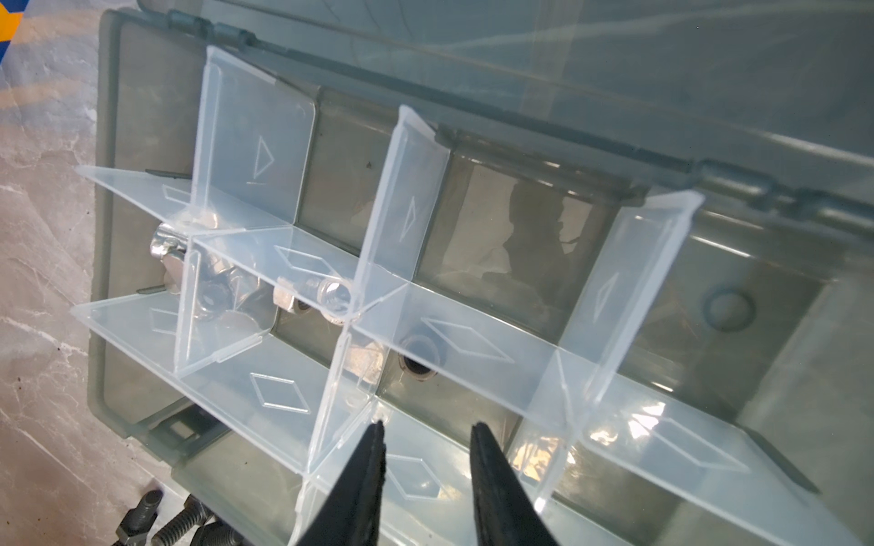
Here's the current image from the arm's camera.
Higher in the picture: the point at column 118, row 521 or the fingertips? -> In the picture, the fingertips appear higher than the point at column 118, row 521.
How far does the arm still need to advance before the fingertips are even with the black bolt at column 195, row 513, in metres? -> It's 0.064 m.
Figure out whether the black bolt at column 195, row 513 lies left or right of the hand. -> Hmm, left.
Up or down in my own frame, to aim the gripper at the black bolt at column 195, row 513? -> Move down.
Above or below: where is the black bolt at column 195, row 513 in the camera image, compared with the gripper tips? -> The black bolt at column 195, row 513 appears below the gripper tips in the camera image.
